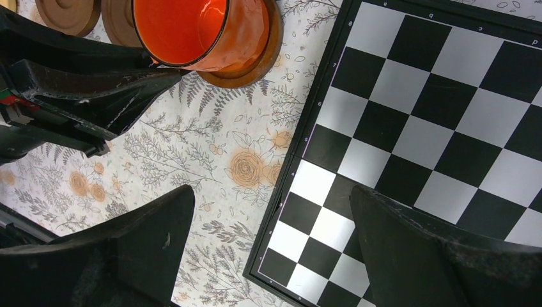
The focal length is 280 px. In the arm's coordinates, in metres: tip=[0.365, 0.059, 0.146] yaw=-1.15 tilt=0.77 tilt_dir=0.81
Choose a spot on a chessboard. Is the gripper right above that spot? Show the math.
Chessboard: at (420, 125)
Going straight down, the gripper lands at: (318, 154)
Error right in the image ~ 0.085 m
Error up in the image ~ 0.029 m
Image right, in the arm's axes = (cos(yaw), sin(yaw)) = (cos(-1.15), sin(-1.15)) = (0.408, -0.913)
Image up, in the arm's axes = (-sin(yaw), cos(yaw)) = (0.913, 0.408)
Move = error right * image right + error up * image up = 0.085 * (0.408, -0.913) + 0.029 * (0.913, 0.408) = (0.061, -0.066) m
New position = tip + move = (0.365, 0.059) + (0.061, -0.066) = (0.426, -0.007) m
Length of the move = sqrt(0.061**2 + (-0.066)**2) = 0.090 m
Lined up (within 0.02 m)? 0.090 >= 0.02, so no
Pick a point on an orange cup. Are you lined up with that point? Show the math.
Orange cup: at (204, 35)
Going straight down, the gripper lands at: (318, 154)
Error right in the image ~ -0.111 m
Error up in the image ~ 0.113 m
Image right, in the arm's axes = (cos(yaw), sin(yaw)) = (cos(-1.15), sin(-1.15)) = (0.408, -0.913)
Image up, in the arm's axes = (-sin(yaw), cos(yaw)) = (0.913, 0.408)
Move = error right * image right + error up * image up = -0.111 * (0.408, -0.913) + 0.113 * (0.913, 0.408) = (0.058, 0.147) m
New position = tip + move = (0.365, 0.059) + (0.058, 0.147) = (0.423, 0.206) m
Length of the move = sqrt(0.058**2 + 0.147**2) = 0.158 m
Lined up (within 0.02 m)? 0.158 >= 0.02, so no
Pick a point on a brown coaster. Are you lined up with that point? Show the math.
Brown coaster: at (238, 79)
Going straight down, the gripper lands at: (318, 154)
Error right in the image ~ -0.086 m
Error up in the image ~ 0.072 m
Image right, in the arm's axes = (cos(yaw), sin(yaw)) = (cos(-1.15), sin(-1.15)) = (0.408, -0.913)
Image up, in the arm's axes = (-sin(yaw), cos(yaw)) = (0.913, 0.408)
Move = error right * image right + error up * image up = -0.086 * (0.408, -0.913) + 0.072 * (0.913, 0.408) = (0.031, 0.108) m
New position = tip + move = (0.365, 0.059) + (0.031, 0.108) = (0.396, 0.167) m
Length of the move = sqrt(0.031**2 + 0.108**2) = 0.112 m
Lined up (within 0.02 m)? 0.112 >= 0.02, so no
